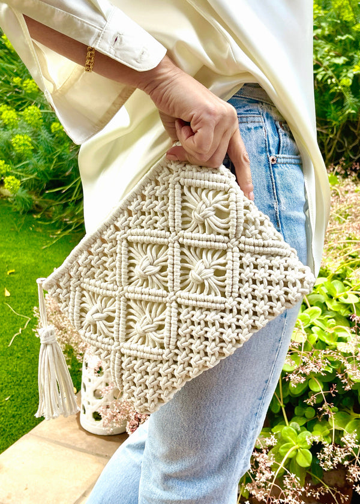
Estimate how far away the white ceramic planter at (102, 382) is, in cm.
167.8
